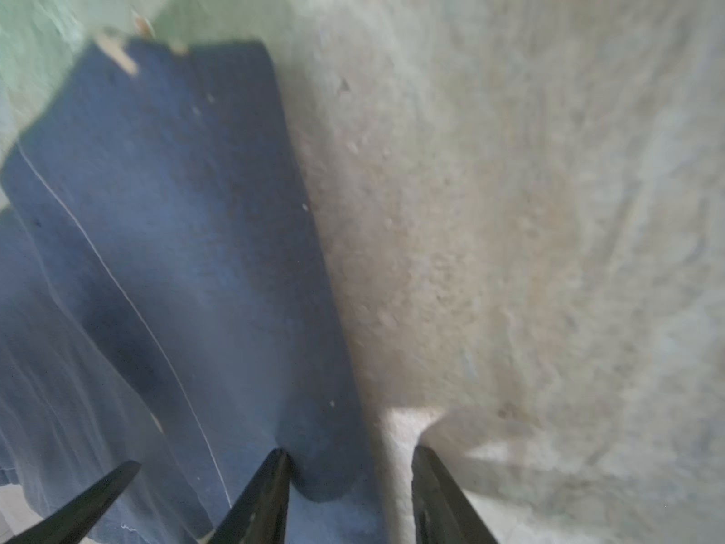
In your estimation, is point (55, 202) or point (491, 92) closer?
point (491, 92)

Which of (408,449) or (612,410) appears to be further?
(408,449)

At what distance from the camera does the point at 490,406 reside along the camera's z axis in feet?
0.264

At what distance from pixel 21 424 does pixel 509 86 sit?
0.363 metres

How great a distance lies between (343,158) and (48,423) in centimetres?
27.6

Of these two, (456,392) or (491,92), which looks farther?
(456,392)

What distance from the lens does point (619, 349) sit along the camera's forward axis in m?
0.066

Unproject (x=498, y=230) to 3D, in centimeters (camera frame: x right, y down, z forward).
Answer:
(3.0, -0.8, 6.9)

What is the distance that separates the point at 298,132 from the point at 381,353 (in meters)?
0.062

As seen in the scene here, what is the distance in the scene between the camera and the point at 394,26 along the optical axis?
6.6cm

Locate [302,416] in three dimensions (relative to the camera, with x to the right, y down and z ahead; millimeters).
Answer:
(-18, 39, 87)

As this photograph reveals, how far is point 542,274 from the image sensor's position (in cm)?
6.7

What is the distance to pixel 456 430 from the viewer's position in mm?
87

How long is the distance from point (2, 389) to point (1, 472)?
0.171 meters

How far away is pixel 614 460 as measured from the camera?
0.072 metres

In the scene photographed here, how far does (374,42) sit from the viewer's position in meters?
0.068

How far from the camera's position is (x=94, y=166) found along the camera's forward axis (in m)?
0.073
